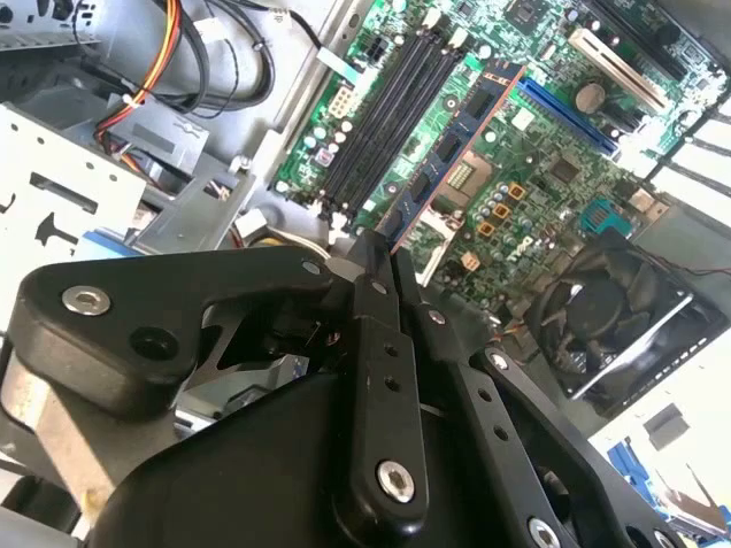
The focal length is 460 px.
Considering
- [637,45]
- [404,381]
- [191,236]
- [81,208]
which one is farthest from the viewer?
[637,45]

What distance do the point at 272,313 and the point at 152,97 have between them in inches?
9.33

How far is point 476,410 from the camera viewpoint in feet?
0.272

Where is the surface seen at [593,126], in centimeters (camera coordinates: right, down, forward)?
(16.6, -10.7, 32.8)

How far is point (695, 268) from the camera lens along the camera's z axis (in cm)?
27.4

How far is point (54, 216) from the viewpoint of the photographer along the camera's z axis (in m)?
0.204

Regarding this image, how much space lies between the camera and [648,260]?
27.5cm

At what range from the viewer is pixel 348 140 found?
0.327 metres

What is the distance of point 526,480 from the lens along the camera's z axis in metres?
0.072

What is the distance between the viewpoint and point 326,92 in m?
0.316

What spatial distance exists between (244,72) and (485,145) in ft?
0.600

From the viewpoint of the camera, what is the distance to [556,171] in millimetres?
348

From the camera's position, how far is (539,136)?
335 millimetres

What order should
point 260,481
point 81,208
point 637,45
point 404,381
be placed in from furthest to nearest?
1. point 637,45
2. point 81,208
3. point 404,381
4. point 260,481

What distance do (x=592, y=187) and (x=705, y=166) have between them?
72 millimetres

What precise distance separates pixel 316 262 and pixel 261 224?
23.8 cm

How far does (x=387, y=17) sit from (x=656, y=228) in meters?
0.238

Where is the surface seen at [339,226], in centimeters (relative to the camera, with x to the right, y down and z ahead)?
(-2.0, -3.6, 35.2)

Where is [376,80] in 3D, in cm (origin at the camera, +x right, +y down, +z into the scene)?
(0.7, -13.2, 30.9)

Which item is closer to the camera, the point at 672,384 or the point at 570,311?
the point at 672,384

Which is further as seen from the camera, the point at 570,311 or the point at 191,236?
the point at 570,311

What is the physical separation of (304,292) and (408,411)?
0.037m

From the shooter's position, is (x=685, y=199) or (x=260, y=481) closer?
(x=260, y=481)
